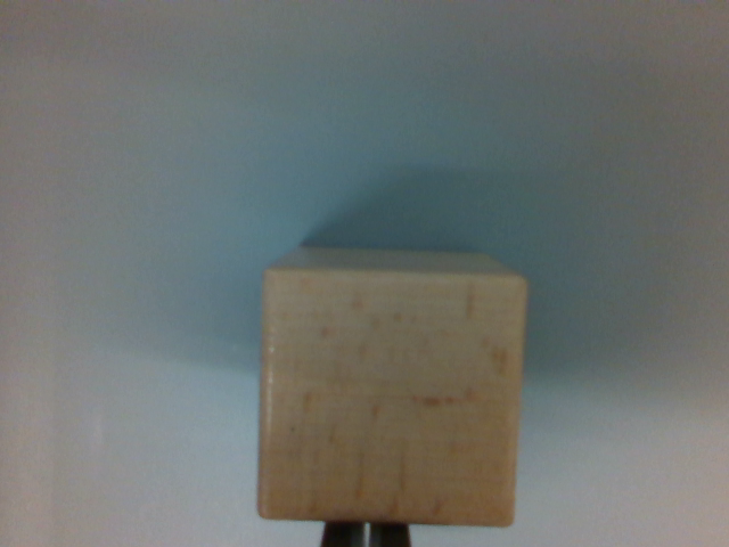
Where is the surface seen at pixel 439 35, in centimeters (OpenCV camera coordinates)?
(1.5, -5.3, 15.2)

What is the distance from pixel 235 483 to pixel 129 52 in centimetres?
10.0

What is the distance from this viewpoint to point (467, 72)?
0.502 ft

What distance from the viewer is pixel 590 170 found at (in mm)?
155

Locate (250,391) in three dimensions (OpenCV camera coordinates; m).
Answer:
(-0.028, 0.026, 0.162)

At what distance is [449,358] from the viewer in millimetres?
118

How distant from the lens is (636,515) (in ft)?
0.540

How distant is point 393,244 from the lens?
158 mm

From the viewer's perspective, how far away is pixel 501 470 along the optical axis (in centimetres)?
12.0

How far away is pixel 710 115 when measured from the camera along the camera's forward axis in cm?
15.4

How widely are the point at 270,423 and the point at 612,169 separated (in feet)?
0.306

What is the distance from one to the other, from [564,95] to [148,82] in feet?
0.300

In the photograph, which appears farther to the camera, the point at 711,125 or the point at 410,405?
the point at 711,125

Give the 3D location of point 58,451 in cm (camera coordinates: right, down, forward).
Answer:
(-7.3, 4.0, 16.4)

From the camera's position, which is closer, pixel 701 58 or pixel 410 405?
pixel 410 405

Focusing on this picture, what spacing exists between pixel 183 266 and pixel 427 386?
69 millimetres

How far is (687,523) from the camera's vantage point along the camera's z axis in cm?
16.5

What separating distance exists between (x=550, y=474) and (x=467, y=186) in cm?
7.0

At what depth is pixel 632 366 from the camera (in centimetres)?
16.0

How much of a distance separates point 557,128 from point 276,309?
0.078 meters
